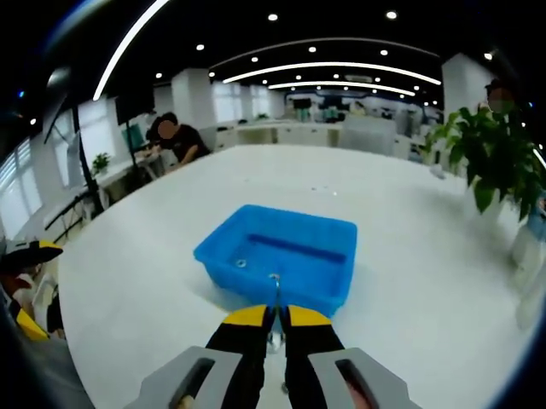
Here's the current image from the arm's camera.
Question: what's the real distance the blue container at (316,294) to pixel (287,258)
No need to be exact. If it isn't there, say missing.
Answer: Straight line: 0.11 m.

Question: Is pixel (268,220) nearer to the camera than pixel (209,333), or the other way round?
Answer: Pixel (209,333).

